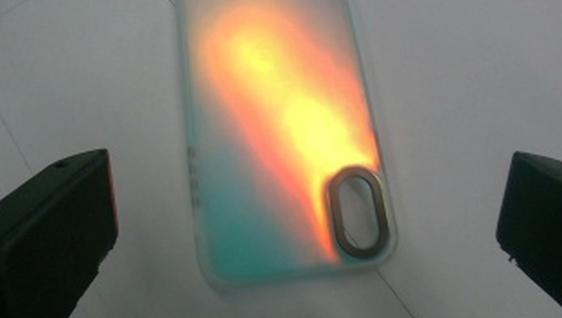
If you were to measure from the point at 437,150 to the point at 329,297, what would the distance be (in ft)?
0.237

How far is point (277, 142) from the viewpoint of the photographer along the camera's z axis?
0.528ft

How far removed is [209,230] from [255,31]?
8.9 cm

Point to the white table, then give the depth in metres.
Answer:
[518, 36], 0.170 metres

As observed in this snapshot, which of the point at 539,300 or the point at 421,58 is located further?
the point at 421,58

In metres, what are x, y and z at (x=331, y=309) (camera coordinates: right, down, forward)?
(0.019, 0.056, 0.148)

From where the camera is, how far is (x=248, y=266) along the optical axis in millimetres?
150

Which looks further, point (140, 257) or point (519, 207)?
point (140, 257)

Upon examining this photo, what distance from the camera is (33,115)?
16.8cm

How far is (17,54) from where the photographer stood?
17.4 cm

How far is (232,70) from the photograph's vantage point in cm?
16.8

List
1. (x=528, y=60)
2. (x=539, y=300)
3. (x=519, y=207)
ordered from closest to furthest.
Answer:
1. (x=519, y=207)
2. (x=539, y=300)
3. (x=528, y=60)

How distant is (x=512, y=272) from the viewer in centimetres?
14.9

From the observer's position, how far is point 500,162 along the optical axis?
158mm

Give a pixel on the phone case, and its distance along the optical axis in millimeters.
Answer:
(284, 108), 164 millimeters

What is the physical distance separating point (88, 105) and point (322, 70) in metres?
0.103

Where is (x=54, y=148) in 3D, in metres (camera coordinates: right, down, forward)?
(-0.097, -0.005, 0.164)

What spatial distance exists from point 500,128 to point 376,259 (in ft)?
0.245

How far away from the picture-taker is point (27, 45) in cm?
17.5
